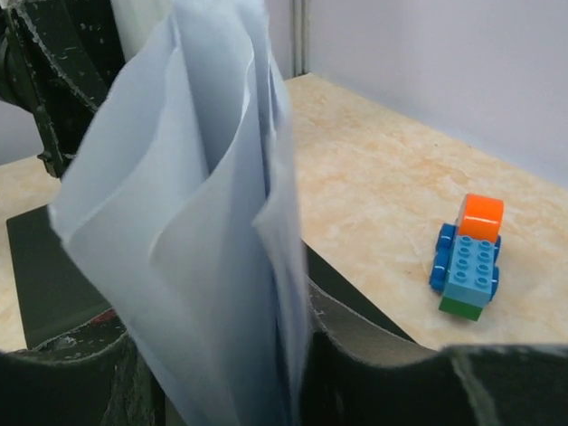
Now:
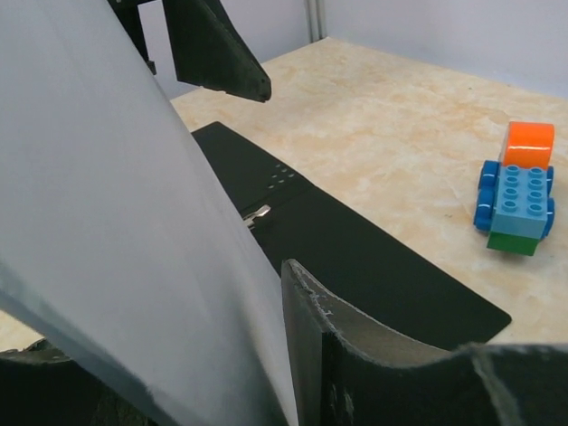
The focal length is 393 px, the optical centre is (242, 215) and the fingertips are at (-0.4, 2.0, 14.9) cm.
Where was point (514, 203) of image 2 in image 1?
[464, 274]
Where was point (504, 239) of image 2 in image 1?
[454, 303]
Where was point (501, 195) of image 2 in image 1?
[454, 264]
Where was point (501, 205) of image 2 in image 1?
[453, 275]
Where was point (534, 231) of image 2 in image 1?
[480, 301]
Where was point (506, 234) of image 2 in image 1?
[455, 300]
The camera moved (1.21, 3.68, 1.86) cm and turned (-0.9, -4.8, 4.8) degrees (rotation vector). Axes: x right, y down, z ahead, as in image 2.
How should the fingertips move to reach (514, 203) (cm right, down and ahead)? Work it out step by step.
Match in image 1: (464, 274)
Lens distortion: small
Without the rotation = (464, 274) rotated by (0.9, 4.8, -4.8) degrees = (513, 250)
Shift in y = 250 - 203 = 47 px
Pixels from centre = 250 - 215 = 35 px
Depth = (focal length * move down - pixels from centre * move ahead) / shift = (393 * 3.68 - 35 * 1.86) / 47 = (1446.24 - 65.1) / 47 = 1381.14 / 47 = 29.4 cm
Right of the camera ~ 20.6 cm
Down from the camera ~ -0.8 cm
Offset = (right, down, depth) - fingertips = (20.6, -0.8, 29.4) - (-0.4, 2.0, 14.9) = (21.0, -2.8, 14.5) cm
Is that point where the fingertips would close? no
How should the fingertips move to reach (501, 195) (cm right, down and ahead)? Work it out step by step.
Match in image 1: (454, 264)
Lens distortion: small
Without the rotation = (454, 264) rotated by (0.9, 4.8, -4.8) degrees = (502, 240)
Shift in y = 240 - 195 = 45 px
Pixels from centre = 240 - 215 = 25 px
Depth = (focal length * move down - pixels from centre * move ahead) / shift = (393 * 3.68 - 25 * 1.86) / 45 = (1446.24 - 46.5) / 45 = 1399.74 / 45 = 31.1 cm
Right of the camera ~ 20.8 cm
Down from the camera ~ -1.5 cm
Offset = (right, down, depth) - fingertips = (20.8, -1.5, 31.1) - (-0.4, 2.0, 14.9) = (21.2, -3.5, 16.2) cm
Is that point where the fingertips would close? no
